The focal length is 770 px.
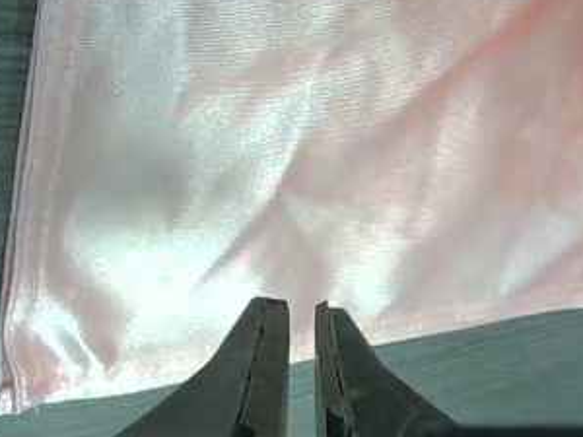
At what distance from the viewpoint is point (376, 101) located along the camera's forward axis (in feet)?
0.592

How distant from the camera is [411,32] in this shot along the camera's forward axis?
0.174m

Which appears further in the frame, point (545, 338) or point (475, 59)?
point (545, 338)

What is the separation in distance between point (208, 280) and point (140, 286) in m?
0.018

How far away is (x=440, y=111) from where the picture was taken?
19.4 cm

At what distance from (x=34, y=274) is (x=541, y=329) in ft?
0.679

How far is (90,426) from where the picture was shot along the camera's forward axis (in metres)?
0.192

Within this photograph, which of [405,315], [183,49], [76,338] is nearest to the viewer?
[183,49]

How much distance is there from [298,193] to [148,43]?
0.056 metres

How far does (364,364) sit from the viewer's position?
0.106 m

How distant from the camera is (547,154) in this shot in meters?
0.229

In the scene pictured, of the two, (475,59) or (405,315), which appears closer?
(475,59)

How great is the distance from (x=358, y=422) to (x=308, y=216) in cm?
10.7

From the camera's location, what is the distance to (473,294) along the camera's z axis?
25.1 centimetres

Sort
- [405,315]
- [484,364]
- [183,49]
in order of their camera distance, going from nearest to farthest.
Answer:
1. [183,49]
2. [405,315]
3. [484,364]

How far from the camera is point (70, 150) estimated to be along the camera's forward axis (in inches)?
5.76

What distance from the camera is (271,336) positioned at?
0.121 metres

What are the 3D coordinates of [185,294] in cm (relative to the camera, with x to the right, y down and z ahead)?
(-2.5, 1.8, 18.3)

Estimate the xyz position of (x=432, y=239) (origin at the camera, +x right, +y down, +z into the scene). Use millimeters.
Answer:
(41, 6, 222)

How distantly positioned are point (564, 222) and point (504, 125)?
2.43 inches

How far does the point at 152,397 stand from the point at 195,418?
114 mm

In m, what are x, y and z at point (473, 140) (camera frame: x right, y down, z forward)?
(0.050, -0.021, 0.207)

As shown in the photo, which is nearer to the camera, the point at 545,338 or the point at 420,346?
the point at 420,346
